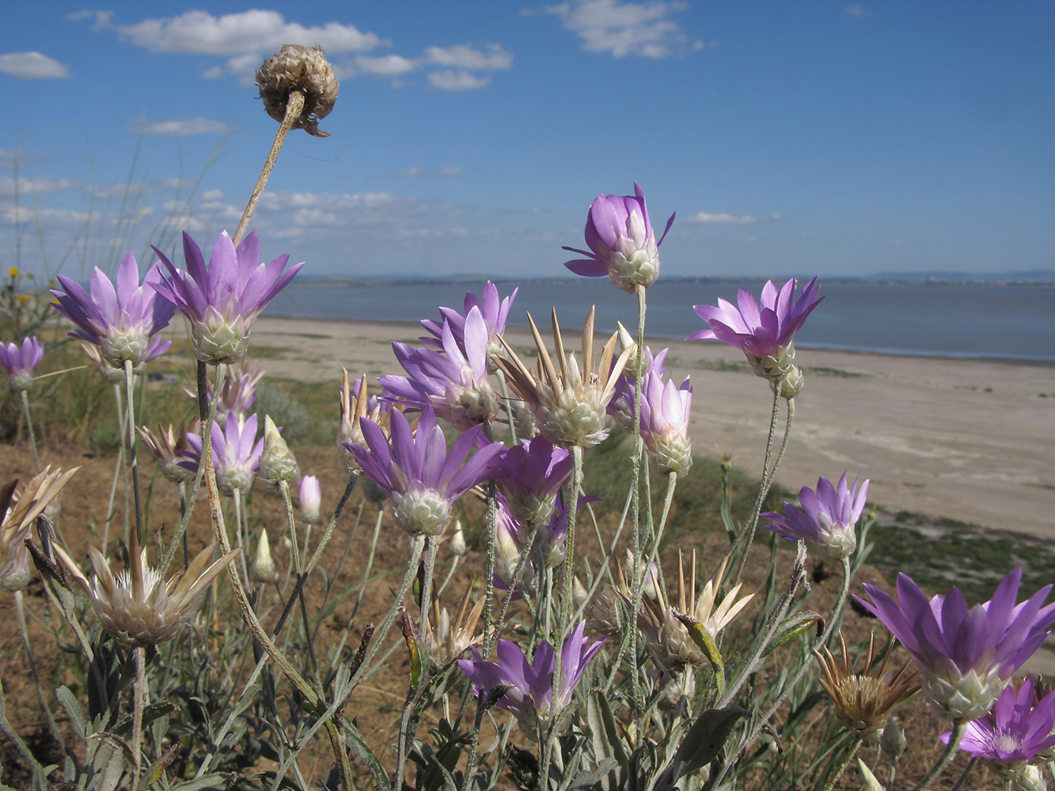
<question>Report the depth value at the dry spiky bracts near (567, 386).</question>
<answer>~23.5 centimeters</answer>
<question>Estimate the distance between the camera and the point at (244, 281).</question>
<answer>~23.7 centimeters</answer>
<question>I need to know if the brown seed head near (301, 79) is closer than 16 centimeters to the camera. Write 1 for yes and 0 for no.</question>
<answer>0</answer>
<question>So how far away from us is the purple flower near (422, 470) in this picture?</question>
<answer>~22.9 centimeters</answer>
